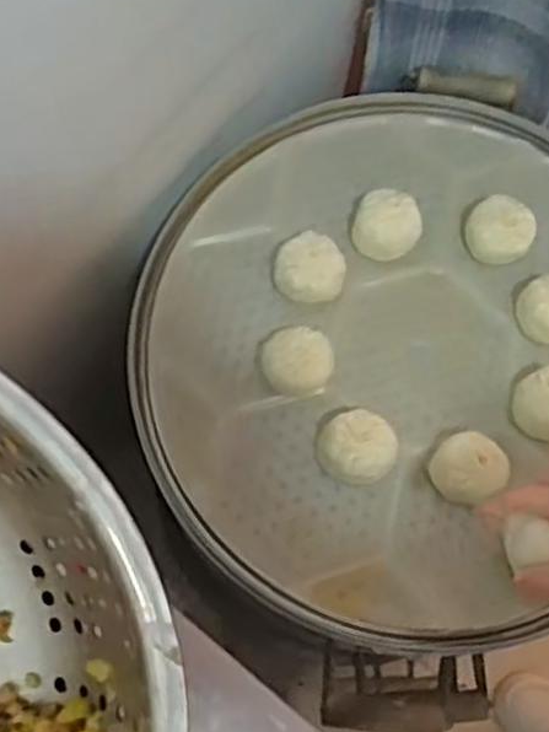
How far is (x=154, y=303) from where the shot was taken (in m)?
0.827

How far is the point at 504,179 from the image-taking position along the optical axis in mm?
877

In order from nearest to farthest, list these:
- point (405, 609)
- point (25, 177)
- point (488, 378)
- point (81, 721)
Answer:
point (81, 721)
point (25, 177)
point (405, 609)
point (488, 378)

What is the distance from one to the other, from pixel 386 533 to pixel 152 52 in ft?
1.503

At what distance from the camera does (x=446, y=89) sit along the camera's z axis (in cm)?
96.4

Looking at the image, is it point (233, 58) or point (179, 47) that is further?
point (233, 58)

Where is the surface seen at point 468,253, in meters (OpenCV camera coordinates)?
(0.196, -0.113, 0.860)

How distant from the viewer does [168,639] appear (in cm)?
36.7

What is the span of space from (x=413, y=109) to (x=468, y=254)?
172 millimetres

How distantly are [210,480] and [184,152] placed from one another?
0.310 metres

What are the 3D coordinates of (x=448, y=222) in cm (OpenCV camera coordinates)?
(17.7, -14.5, 86.6)

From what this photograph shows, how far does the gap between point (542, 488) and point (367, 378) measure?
10.77 inches

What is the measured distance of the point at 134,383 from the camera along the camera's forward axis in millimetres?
805

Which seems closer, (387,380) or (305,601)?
(305,601)

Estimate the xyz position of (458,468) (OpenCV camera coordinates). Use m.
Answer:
(0.162, 0.090, 0.747)

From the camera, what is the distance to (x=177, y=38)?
72.0cm

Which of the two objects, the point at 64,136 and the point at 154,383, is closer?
the point at 64,136

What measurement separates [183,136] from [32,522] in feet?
1.596

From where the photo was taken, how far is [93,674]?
0.414 meters

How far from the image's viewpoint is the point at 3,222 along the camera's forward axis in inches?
26.78

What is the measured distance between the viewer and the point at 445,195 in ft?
2.869

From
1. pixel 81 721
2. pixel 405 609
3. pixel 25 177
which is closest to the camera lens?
pixel 81 721

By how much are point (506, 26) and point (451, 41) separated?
0.064 m
